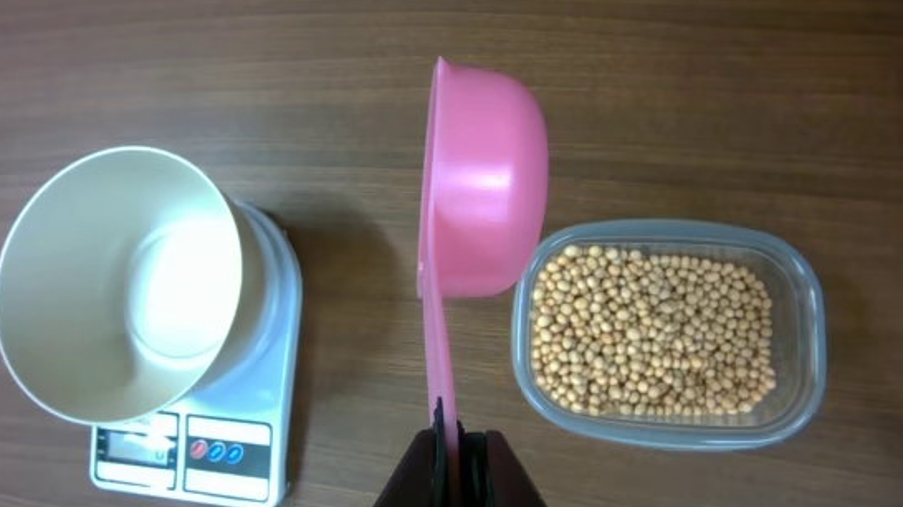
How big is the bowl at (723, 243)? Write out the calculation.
Real span ~ 15.9 cm
Edge pixels: (513, 335), (824, 335)
Span in pixels = 824 - 513 = 311 px
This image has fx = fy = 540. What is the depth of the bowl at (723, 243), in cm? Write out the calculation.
Distance from the camera = focal length * real span / span in pixels = 540 * 15.9 / 311 = 27.6 cm
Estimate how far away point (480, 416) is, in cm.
36.6
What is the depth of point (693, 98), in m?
0.376
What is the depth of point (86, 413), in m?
0.313
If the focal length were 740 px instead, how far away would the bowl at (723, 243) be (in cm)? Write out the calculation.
Distance from the camera = focal length * real span / span in pixels = 740 * 15.9 / 311 = 37.8 cm
